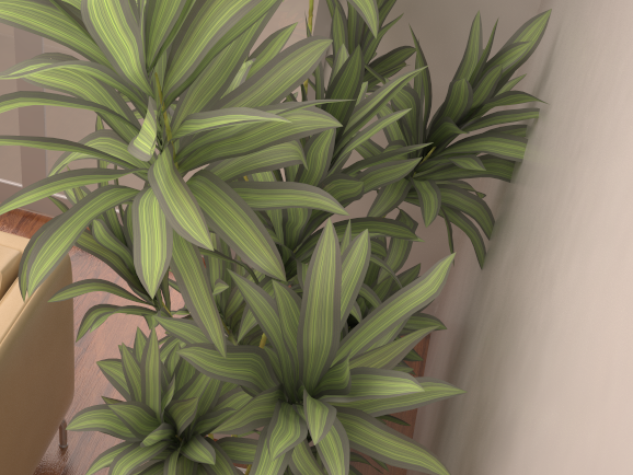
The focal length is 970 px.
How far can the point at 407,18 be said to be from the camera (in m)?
3.05

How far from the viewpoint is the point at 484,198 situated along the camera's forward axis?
303 cm

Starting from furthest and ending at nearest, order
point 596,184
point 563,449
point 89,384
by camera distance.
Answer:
point 89,384 > point 596,184 > point 563,449

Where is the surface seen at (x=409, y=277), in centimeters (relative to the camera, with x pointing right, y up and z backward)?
(26, -11, -270)

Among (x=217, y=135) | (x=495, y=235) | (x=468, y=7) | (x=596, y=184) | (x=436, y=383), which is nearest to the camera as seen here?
(x=596, y=184)

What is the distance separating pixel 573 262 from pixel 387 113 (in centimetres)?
115

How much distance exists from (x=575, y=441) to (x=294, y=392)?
596 millimetres

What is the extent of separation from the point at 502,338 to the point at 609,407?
874 millimetres

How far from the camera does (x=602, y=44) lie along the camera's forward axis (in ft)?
5.58

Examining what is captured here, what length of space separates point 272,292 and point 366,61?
0.91m

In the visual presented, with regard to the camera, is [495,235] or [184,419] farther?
[495,235]

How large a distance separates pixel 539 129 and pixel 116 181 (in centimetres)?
95

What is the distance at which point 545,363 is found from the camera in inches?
56.5

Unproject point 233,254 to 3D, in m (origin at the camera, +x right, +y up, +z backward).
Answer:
(-0.32, -0.07, -3.75)

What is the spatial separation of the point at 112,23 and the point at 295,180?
2.74 feet

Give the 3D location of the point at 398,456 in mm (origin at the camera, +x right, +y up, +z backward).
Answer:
(138, -372, -1619)

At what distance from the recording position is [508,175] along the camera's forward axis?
248cm

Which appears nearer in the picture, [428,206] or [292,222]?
[292,222]

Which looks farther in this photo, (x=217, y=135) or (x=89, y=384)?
(x=89, y=384)

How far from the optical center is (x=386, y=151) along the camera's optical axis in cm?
226

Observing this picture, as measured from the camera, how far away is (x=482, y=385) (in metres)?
2.00

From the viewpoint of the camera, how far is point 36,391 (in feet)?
8.31

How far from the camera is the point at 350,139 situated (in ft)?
6.93
